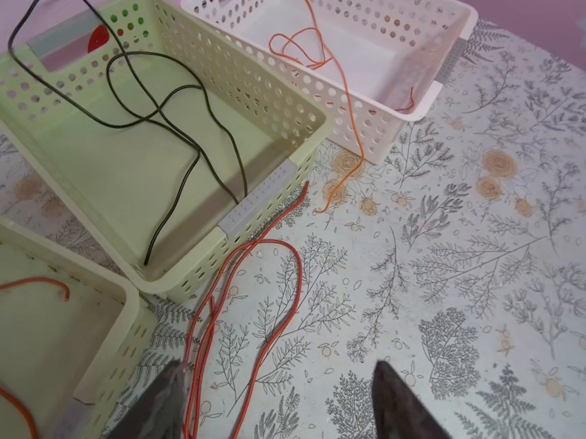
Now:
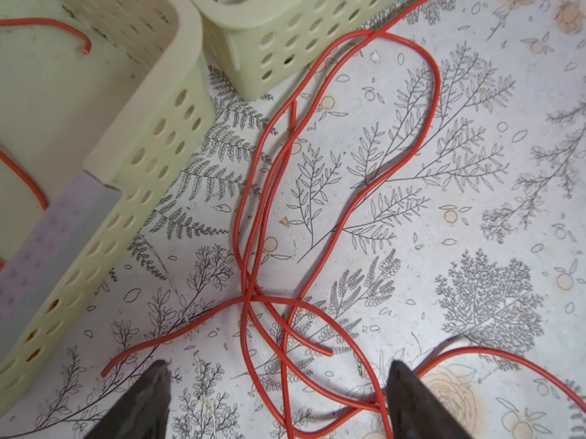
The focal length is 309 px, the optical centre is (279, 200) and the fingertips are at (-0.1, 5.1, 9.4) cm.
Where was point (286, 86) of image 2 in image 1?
[204, 285]
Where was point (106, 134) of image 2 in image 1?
[89, 372]
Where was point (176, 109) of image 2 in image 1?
[135, 337]
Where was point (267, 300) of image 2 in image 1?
out of view
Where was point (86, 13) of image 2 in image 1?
[64, 269]
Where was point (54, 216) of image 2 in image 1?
[57, 433]
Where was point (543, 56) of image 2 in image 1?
[359, 232]
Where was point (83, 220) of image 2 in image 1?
[74, 430]
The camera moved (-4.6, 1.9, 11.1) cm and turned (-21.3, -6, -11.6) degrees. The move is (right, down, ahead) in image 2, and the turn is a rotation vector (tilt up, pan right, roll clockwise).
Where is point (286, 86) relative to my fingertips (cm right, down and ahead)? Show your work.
Same point in image 1: (204, 285)
Lens distortion: small, but non-square pixels can throw off triangulation
Depth by eye ≈ 19.3 cm
Right of the camera ≈ 0.4 cm
Down from the camera ≈ -6.7 cm
Offset = (right, down, depth) - fingertips = (0.4, -6.7, 19.3) - (-0.1, 5.1, 9.4) = (0.5, -11.8, 9.9) cm
Between the fingers? no
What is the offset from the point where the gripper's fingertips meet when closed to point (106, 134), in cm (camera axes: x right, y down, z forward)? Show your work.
Same point in image 1: (89, 372)
Lens distortion: small, but non-square pixels can throw off triangulation
Depth by eye ≈ 10.1 cm
Right of the camera ≈ -5.7 cm
Down from the camera ≈ -2.0 cm
Offset = (right, down, depth) - fingertips = (-5.7, -2.0, 10.1) - (-0.1, 5.1, 9.4) = (-5.6, -7.1, 0.7) cm
Between the fingers? no
